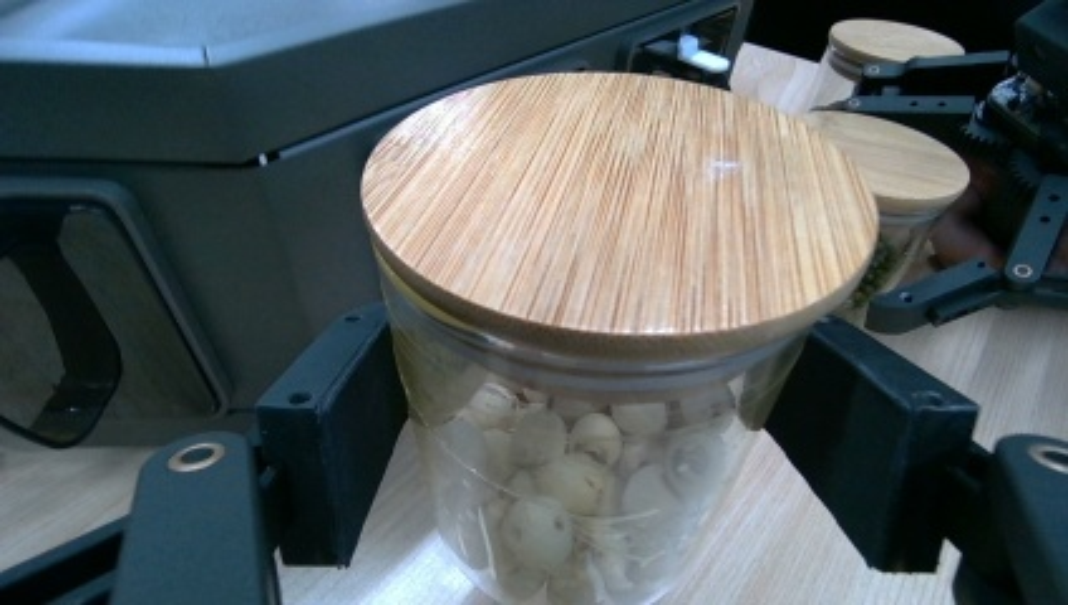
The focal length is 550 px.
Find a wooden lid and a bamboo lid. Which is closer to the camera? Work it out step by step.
Wooden lid: at (625, 218), depth ≈ 6.2 cm
Bamboo lid: at (872, 41), depth ≈ 26.4 cm
Comparison: 6.2 < 26.4
Answer: wooden lid
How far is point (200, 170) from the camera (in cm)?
11.0
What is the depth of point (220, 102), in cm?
9.8
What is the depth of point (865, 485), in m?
0.070
